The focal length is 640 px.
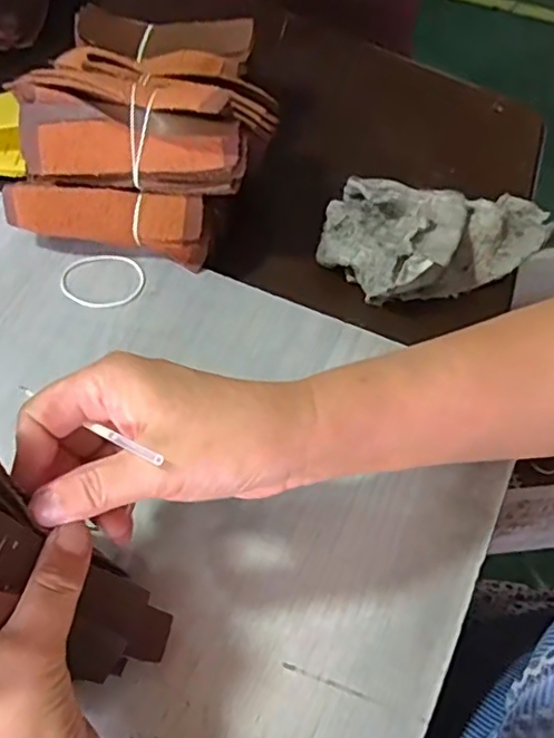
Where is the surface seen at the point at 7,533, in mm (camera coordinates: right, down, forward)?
(-106, 65, 235)

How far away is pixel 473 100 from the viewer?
56.3 cm

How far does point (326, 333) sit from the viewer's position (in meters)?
0.423

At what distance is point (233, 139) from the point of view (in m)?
0.392

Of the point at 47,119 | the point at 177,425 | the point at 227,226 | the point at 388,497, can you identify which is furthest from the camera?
the point at 227,226

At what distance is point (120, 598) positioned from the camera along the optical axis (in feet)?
0.907

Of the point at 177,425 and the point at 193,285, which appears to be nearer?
the point at 177,425

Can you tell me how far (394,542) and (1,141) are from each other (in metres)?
0.398

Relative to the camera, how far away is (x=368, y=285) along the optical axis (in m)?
0.431

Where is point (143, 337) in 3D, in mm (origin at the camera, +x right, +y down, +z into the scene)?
(-87, -18, 408)

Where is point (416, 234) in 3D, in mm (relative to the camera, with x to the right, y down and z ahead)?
(88, -83, 438)

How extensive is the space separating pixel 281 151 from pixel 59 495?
1.150ft

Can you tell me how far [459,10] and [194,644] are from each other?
207.6 cm

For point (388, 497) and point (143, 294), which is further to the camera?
point (143, 294)

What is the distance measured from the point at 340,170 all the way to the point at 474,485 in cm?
27.0

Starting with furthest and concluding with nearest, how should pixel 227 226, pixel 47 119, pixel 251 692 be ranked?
1. pixel 227 226
2. pixel 47 119
3. pixel 251 692

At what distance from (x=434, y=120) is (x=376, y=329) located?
0.215 m

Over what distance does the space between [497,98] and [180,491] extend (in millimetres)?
448

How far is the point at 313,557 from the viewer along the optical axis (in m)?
0.335

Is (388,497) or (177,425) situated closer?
(177,425)

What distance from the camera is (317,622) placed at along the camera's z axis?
317 millimetres

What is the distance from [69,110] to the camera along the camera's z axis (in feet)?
1.291

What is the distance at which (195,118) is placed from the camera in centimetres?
39.3
